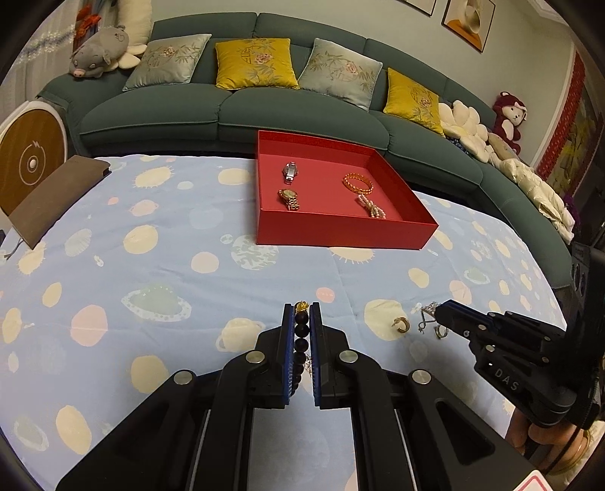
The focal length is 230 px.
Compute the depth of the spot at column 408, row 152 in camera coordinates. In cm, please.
roughly 89.4 centimeters
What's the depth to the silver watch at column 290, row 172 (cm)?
roughly 35.3 centimeters
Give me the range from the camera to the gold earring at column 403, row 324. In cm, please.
roughly 22.7 centimeters
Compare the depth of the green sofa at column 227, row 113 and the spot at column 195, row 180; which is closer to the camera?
the spot at column 195, row 180
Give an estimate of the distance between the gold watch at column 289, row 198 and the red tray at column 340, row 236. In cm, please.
roughly 8.8 centimeters
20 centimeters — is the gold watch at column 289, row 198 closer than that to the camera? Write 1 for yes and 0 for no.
0
